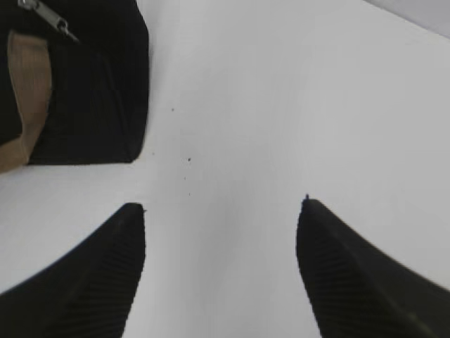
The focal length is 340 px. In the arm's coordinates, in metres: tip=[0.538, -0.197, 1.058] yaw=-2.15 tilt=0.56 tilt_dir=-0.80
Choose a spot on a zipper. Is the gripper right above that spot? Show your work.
Zipper: pixel (53, 19)
Going straight down, the gripper lands at: (185, 207)
Error right in the image ~ -0.101 m
Error up in the image ~ 0.138 m
Image right, in the arm's axes = (cos(yaw), sin(yaw)) = (cos(-2.15), sin(-2.15)) = (-0.547, -0.837)
Image up, in the arm's axes = (-sin(yaw), cos(yaw)) = (0.837, -0.547)
Move = error right * image right + error up * image up = -0.101 * (-0.547, -0.837) + 0.138 * (0.837, -0.547) = (0.171, 0.009) m
Target = tip + move = (0.538, -0.197) + (0.171, 0.009) = (0.709, -0.188) m
Length of the move = sqrt(0.171**2 + 0.009**2) = 0.171 m
Lined up (within 0.02 m)? 0.171 >= 0.02, so no
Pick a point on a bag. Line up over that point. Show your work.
Bag: pixel (88, 120)
Going straight down, the gripper lands at: (185, 207)
Error right in the image ~ -0.094 m
Error up in the image ~ 0.084 m
Image right, in the arm's axes = (cos(yaw), sin(yaw)) = (cos(-2.15), sin(-2.15)) = (-0.547, -0.837)
Image up, in the arm's axes = (-sin(yaw), cos(yaw)) = (0.837, -0.547)
Move = error right * image right + error up * image up = -0.094 * (-0.547, -0.837) + 0.084 * (0.837, -0.547) = (0.122, 0.033) m
Target = tip + move = (0.538, -0.197) + (0.122, 0.033) = (0.660, -0.164) m
Length of the move = sqrt(0.122**2 + 0.033**2) = 0.126 m
Lined up before moving (within 0.02 m)? 0.126 >= 0.02, so no
